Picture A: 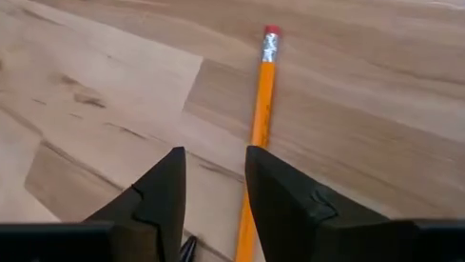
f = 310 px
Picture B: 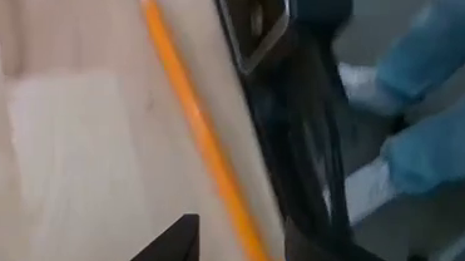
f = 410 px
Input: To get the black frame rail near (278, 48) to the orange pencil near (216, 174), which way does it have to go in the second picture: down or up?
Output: down
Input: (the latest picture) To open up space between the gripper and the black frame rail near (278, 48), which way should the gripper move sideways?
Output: left
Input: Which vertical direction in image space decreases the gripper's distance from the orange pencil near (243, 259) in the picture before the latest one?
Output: down
